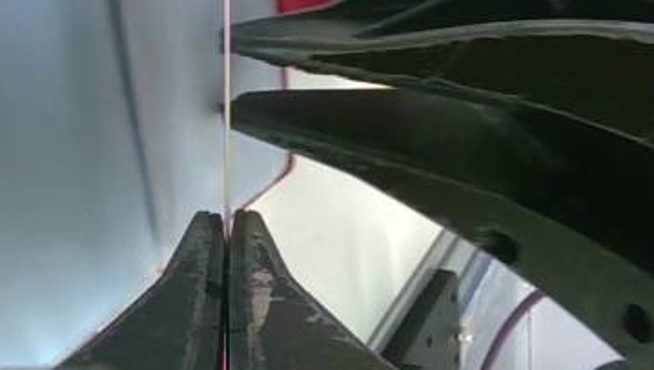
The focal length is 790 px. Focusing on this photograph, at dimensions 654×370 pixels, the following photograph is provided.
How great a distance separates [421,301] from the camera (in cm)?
40.7

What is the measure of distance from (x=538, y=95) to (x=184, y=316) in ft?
0.303

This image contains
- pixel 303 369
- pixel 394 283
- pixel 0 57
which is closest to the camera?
pixel 303 369

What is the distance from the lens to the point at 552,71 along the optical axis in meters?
0.154

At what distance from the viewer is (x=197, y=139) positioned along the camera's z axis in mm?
203

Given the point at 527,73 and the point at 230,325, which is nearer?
the point at 230,325

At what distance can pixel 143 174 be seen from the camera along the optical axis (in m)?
0.185

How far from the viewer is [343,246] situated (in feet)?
1.056

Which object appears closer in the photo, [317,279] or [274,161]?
[274,161]

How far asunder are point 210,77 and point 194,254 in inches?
3.82

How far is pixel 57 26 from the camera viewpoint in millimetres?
154

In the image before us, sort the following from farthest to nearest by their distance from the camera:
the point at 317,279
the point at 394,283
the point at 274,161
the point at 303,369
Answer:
the point at 394,283, the point at 317,279, the point at 274,161, the point at 303,369

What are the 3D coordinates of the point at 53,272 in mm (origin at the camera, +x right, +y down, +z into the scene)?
(-58, 18, 162)

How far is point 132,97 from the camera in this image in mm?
178

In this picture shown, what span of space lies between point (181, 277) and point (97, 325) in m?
0.079

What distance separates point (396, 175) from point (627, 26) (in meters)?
0.061

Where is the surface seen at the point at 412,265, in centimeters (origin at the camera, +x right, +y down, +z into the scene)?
(4.1, 3.9, 40.2)

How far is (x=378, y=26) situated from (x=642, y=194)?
0.068 m

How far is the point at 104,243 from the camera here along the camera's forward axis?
0.575 ft

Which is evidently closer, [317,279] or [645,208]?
[645,208]

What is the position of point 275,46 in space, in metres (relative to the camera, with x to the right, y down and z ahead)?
(-0.013, -0.033, 0.187)

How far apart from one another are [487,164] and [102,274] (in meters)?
0.091

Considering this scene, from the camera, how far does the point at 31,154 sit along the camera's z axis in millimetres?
151
